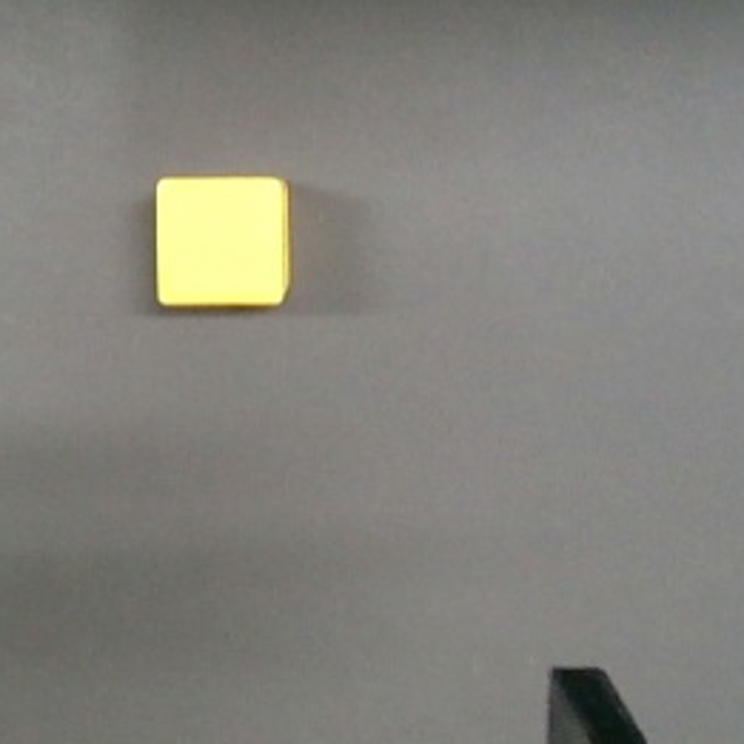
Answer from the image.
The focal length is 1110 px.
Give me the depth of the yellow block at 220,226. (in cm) about 43.7 cm
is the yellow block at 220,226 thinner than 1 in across no
